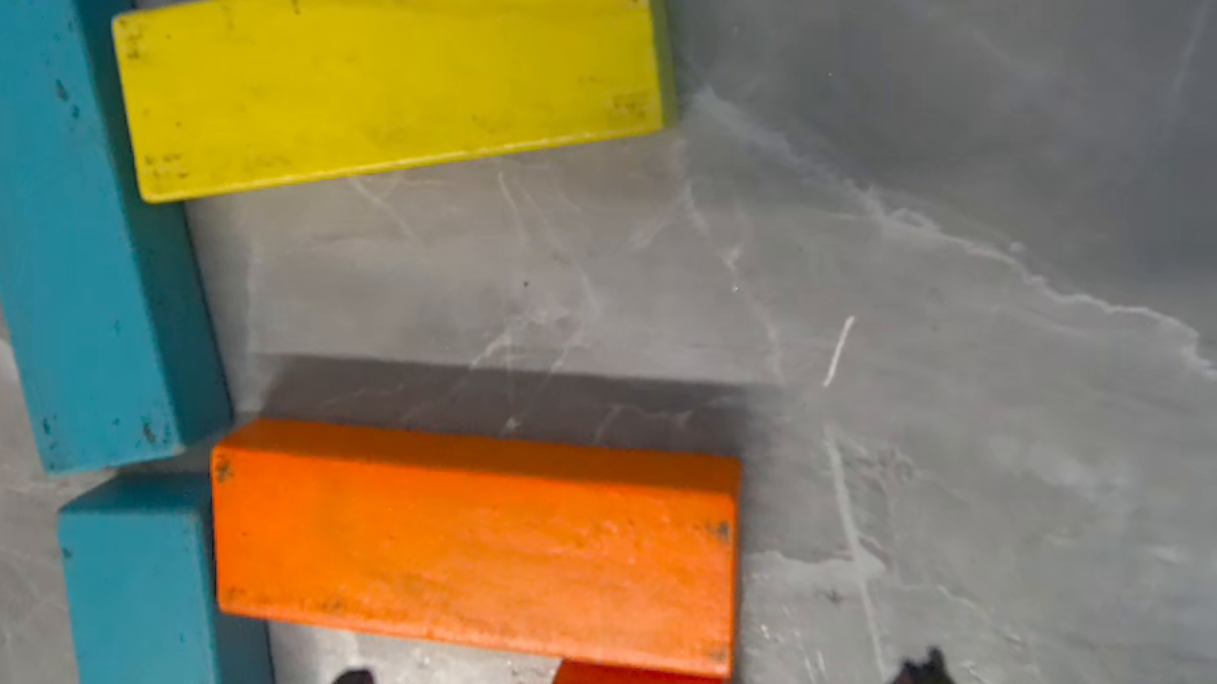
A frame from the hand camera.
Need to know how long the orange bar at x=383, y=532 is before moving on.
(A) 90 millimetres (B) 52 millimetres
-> A
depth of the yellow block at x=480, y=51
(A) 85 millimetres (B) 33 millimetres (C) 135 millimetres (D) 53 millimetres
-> C
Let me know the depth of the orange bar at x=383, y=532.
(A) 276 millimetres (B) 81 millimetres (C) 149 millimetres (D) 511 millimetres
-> C
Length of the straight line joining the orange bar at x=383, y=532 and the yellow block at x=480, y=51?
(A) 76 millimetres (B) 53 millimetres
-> A
